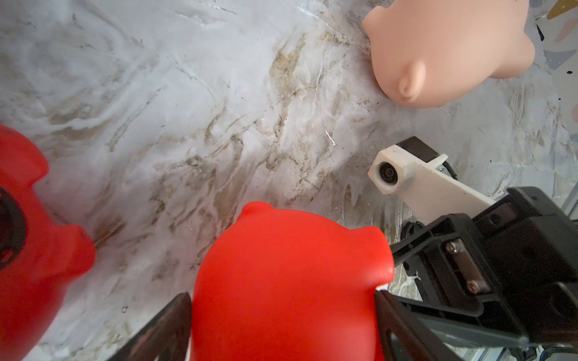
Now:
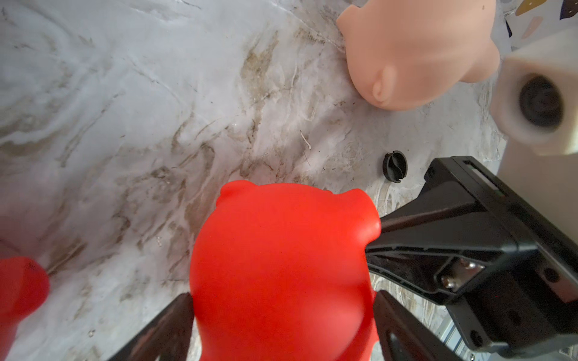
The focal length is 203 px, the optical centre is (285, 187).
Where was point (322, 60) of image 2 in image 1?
[346, 60]
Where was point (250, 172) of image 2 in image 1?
[276, 165]
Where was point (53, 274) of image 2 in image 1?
[97, 248]
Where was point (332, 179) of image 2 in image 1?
[356, 176]
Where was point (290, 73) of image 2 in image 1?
[316, 73]
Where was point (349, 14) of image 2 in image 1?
[375, 15]
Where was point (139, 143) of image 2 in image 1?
[177, 133]
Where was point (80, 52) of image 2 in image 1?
[132, 51]
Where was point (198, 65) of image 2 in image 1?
[232, 64]
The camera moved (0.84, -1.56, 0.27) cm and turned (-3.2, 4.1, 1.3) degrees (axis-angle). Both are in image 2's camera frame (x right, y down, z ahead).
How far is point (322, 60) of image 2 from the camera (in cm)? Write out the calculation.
Match in image 1: (346, 60)
Lens distortion: small, but non-square pixels can throw off triangulation
Depth by eye ≈ 20.3 cm
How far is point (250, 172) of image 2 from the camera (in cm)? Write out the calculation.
Match in image 1: (276, 165)
Lens distortion: small
Corrected for the turn = (276, 165) rotated by (3.2, -4.1, -1.3) degrees = (261, 154)
Disparity in y = 154 − 172 = -18 px
Pixels from centre = 154 − 187 = -33 px
Depth = (focal length × move down − pixels from centre × move ahead) ÷ disparity = (203 × (-1.56) − (-33) × 0.27) ÷ (-18) = (-316.68 − (-8.91)) ÷ (-18) = -307.77 ÷ (-18) = 17.1 cm
